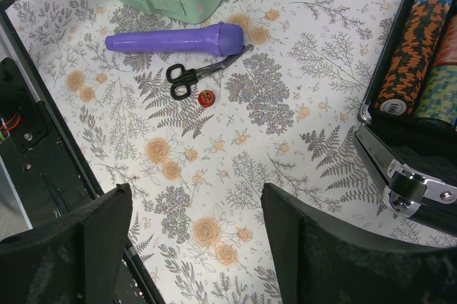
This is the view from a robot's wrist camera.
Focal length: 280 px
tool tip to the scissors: 32.4 cm
